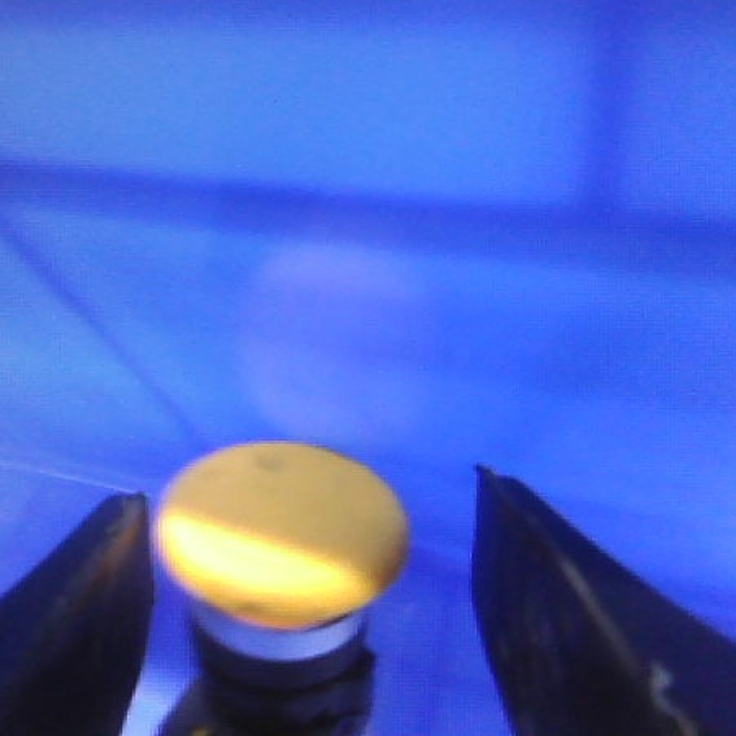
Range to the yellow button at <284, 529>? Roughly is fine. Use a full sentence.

The distance between the lens and the yellow button at <284, 529> is 5 inches.

